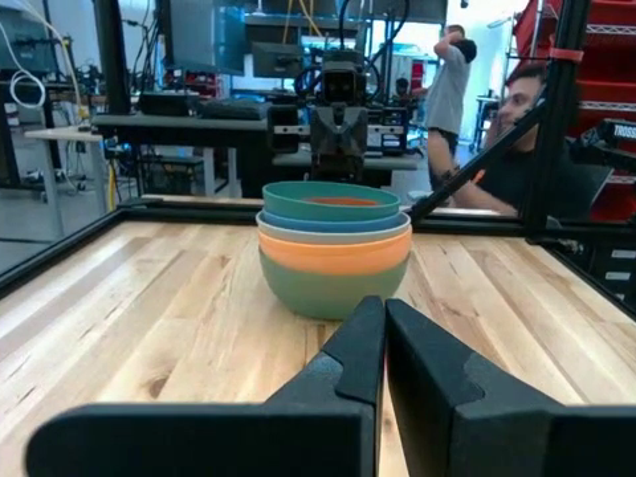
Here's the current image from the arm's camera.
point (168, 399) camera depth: 346 millimeters
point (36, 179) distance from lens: 4234 millimeters
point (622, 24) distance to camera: 1865 millimeters
